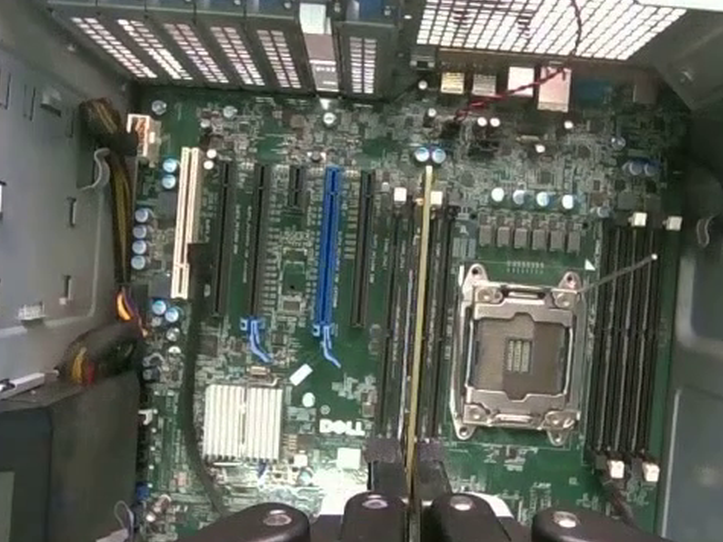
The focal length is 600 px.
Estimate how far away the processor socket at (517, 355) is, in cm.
35.3
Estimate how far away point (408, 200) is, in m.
0.351
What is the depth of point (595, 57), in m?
0.316
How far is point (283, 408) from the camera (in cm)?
35.4
